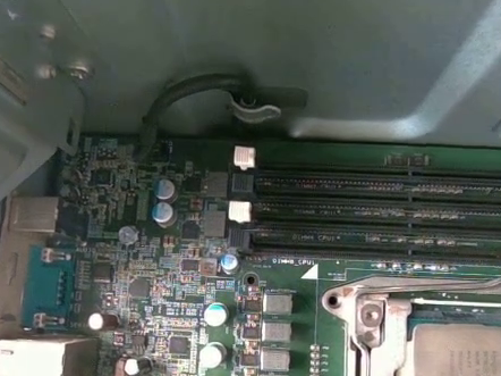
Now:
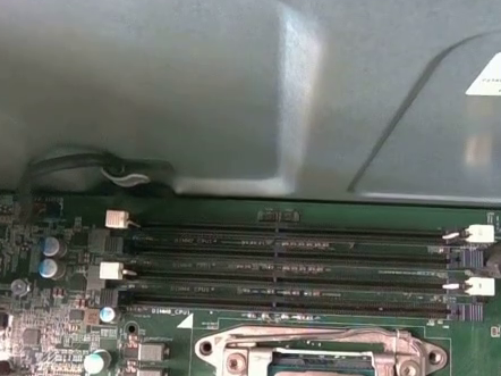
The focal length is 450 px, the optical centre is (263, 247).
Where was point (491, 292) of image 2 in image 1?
out of view
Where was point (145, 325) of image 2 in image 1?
[266, 276]
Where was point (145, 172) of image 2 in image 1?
[277, 105]
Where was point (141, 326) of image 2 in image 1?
[261, 277]
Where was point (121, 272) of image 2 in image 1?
[251, 213]
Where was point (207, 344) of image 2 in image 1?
[334, 297]
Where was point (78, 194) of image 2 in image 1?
[188, 138]
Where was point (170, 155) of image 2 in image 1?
[318, 79]
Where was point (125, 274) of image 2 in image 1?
[252, 217]
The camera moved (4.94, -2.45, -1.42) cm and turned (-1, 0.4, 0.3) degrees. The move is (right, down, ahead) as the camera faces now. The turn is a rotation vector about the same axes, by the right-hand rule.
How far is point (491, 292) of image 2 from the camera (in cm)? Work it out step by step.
In image 1: out of view, so can't triangulate
Estimated depth ≈ 16.8 cm
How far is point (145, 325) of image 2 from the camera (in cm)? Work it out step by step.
In image 1: (266, 276)
Lens distortion: small
With the camera's turn undone = (266, 276) rotated by (1, -0.4, -0.3) degrees = (263, 268)
Parallax in x = 263 - 145 = 118 px
Pixels from centre = 263 - 263 = 0 px
Depth = (focal length × move right - pixels from centre × move ahead) / parallax = (450 × 4.94 - 0 × (-1.42)) / 118 = (2223 - 0) / 118 = 2223 / 118 = 18.8 cm
